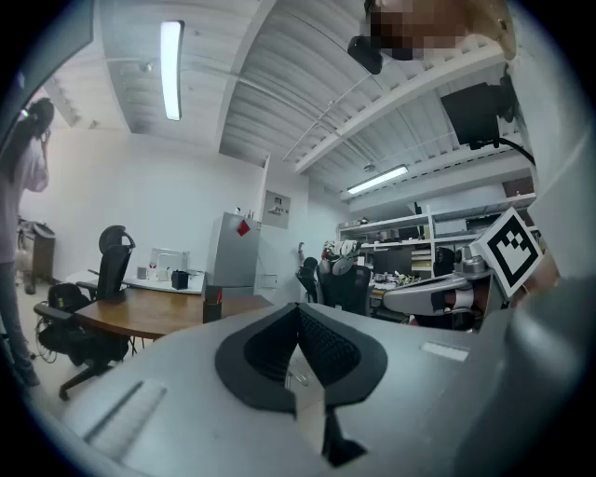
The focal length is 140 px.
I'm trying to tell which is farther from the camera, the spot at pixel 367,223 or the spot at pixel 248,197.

spot at pixel 367,223

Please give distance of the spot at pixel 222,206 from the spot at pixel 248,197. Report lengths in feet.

1.5

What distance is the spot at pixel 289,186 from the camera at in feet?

8.4

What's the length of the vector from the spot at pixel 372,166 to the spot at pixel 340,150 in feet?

2.2

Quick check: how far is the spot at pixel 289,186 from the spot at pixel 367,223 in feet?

6.3

